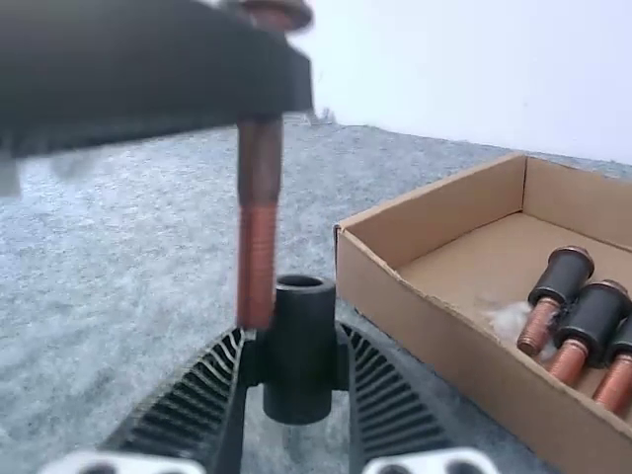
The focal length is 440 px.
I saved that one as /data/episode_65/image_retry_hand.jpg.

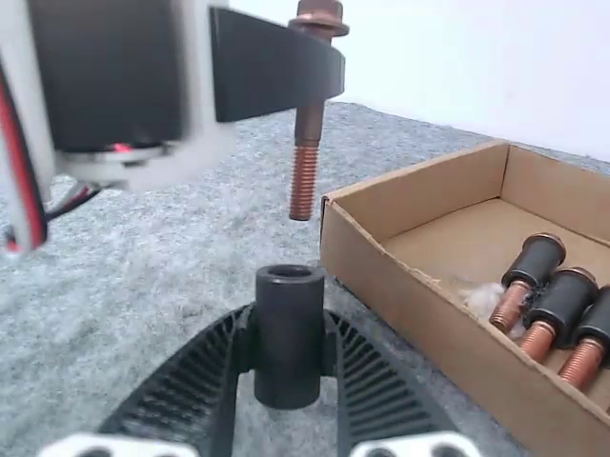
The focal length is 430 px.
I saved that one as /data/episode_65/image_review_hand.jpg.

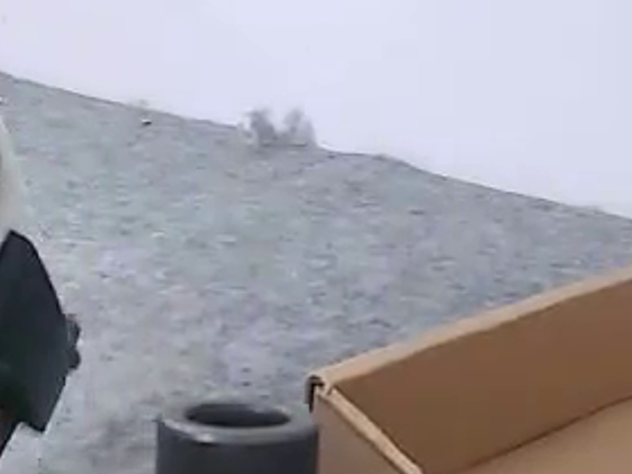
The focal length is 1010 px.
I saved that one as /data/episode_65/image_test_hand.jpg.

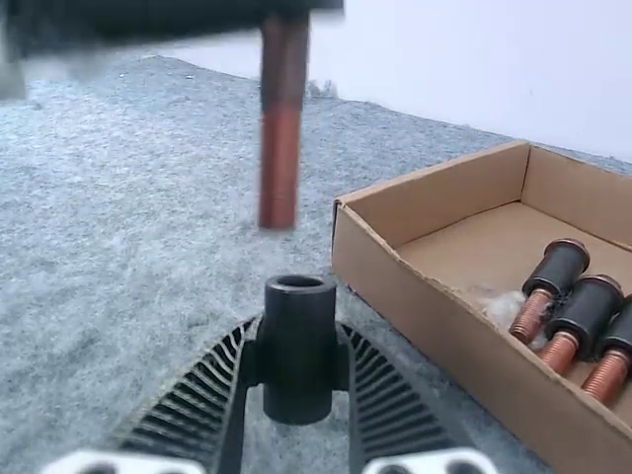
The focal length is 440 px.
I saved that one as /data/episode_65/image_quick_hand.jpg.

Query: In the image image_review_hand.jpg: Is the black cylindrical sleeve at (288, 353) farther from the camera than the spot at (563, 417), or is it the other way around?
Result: the spot at (563, 417)
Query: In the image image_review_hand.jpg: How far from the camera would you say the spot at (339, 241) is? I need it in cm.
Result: roughly 22 cm
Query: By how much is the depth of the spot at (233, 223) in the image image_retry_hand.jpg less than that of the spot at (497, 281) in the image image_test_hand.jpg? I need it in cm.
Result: 8 cm
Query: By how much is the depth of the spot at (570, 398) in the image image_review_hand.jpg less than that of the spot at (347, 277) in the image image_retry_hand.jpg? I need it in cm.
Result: 9 cm
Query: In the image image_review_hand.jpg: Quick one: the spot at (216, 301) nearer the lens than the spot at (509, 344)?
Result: no
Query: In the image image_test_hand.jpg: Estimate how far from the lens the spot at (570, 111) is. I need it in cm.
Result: roughly 50 cm
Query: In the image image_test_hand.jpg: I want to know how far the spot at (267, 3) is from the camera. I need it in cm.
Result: roughly 59 cm
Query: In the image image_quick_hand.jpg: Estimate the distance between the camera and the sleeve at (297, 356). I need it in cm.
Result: roughly 12 cm
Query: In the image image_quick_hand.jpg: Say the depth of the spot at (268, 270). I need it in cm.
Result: roughly 24 cm
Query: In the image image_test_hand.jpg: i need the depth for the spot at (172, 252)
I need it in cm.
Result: roughly 43 cm
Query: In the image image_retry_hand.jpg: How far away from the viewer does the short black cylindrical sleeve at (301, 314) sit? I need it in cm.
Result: roughly 12 cm
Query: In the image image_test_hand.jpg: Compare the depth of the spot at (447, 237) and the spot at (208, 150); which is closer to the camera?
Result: the spot at (447, 237)
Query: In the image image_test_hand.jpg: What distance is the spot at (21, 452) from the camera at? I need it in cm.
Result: roughly 28 cm
